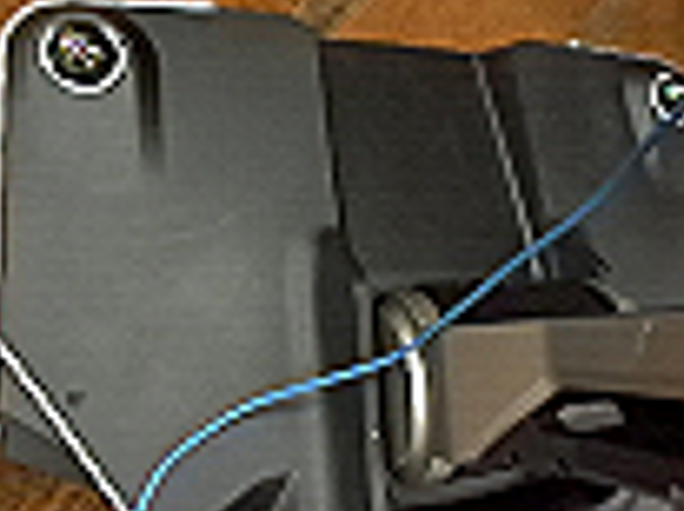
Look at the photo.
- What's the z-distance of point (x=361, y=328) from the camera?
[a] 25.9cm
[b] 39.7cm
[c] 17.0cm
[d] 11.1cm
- b
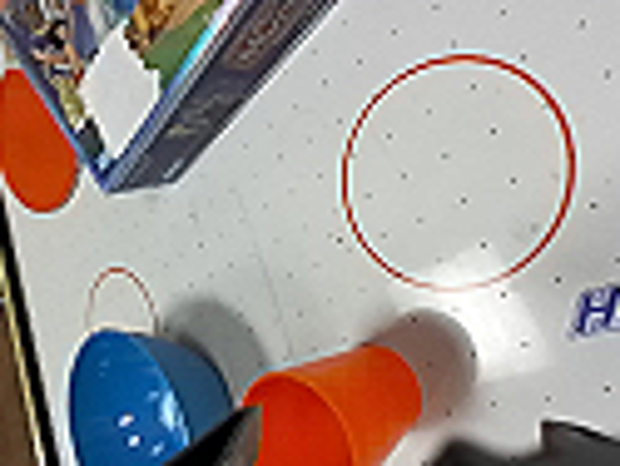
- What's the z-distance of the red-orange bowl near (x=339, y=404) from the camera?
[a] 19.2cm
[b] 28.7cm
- a
